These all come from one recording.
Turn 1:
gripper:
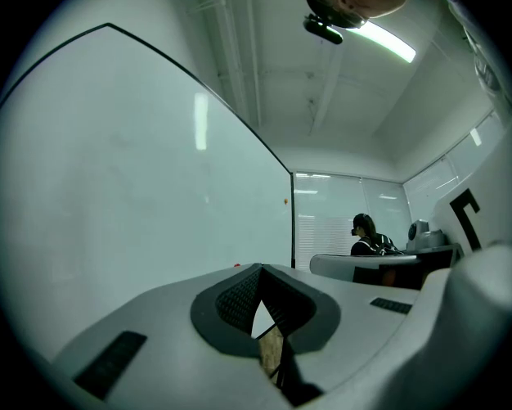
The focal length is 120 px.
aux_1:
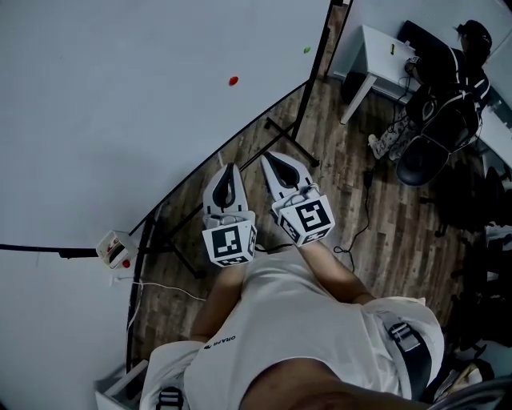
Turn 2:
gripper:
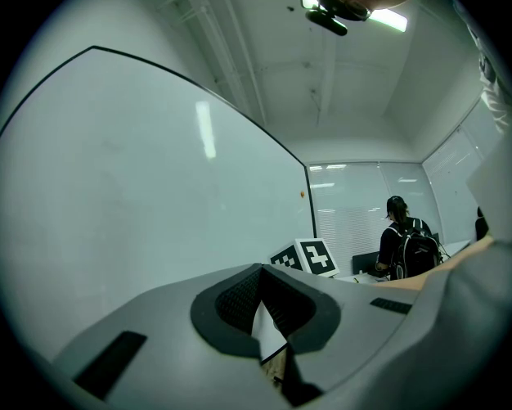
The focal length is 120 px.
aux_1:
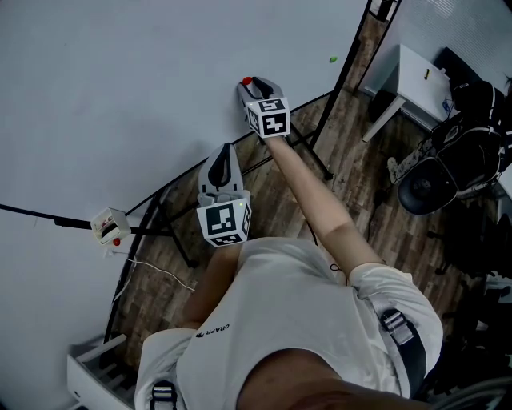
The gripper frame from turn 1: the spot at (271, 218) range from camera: 22 inches.
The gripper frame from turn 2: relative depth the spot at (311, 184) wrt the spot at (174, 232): 61 inches.
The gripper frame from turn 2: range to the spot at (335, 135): 71 inches.
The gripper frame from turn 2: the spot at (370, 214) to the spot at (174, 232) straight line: 86 inches.
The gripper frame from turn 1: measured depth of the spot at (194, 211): 11 inches.
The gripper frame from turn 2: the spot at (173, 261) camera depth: 7 inches.
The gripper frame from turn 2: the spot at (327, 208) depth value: 63 inches.
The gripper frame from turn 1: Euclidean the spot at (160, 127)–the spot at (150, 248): 10 inches.
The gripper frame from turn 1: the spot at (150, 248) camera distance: 7 inches.
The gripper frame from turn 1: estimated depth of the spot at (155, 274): 7 inches.
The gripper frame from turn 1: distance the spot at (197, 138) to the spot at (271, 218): 16 inches.
